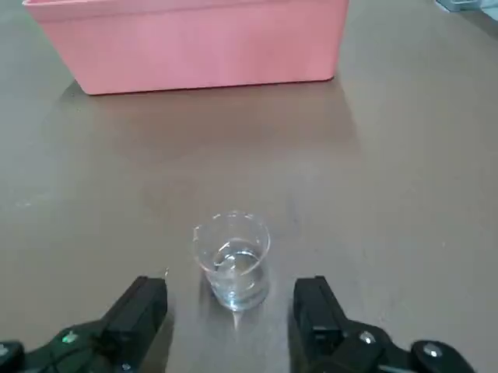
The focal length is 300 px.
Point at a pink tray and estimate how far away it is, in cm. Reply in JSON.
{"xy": [120, 46], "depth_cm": 31.2}
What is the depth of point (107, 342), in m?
0.10
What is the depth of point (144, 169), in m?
0.27
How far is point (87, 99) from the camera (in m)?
0.36
